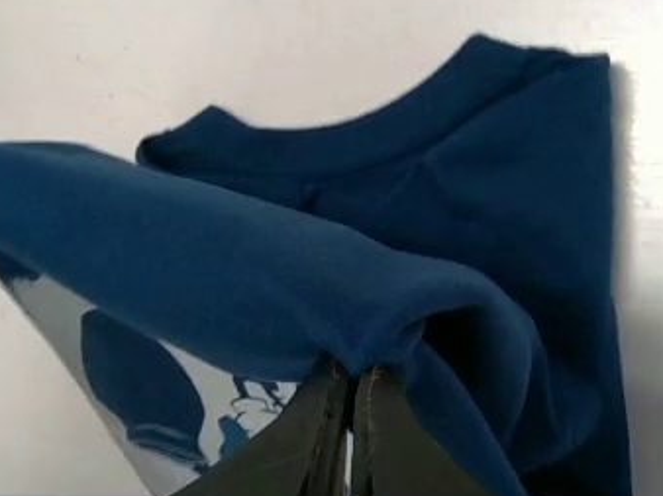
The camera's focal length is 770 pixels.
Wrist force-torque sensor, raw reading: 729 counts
Question: From the camera, how far is the spot at pixel 42,344?
Answer: 0.463m

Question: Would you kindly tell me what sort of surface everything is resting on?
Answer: It is a plain, pale, off-white surface.

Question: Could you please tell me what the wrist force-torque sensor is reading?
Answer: 729 counts

Question: Which one is farther, camera-wise: the spot at pixel 12,73 or the spot at pixel 638,51?
Answer: the spot at pixel 12,73

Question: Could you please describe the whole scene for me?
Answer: A dark blue garment lies partly folded on a pale, plain surface, with its curved neckline towards the top. Dark gripper fingers at the bottom are pinching a fold of the fabric. At the lower left, a white area with a blue cartoon-like print can be seen.

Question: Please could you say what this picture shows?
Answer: The picture shows a gripper pinching the fabric of a blue garment that has a white printed section.

Question: How far is it from the spot at pixel 301,328 over to the shirt at 509,175?
Answer: 0.169m

Question: Does the gap between the lens and the shirt at 509,175 exceed 0.4m? (yes/no)
Answer: no

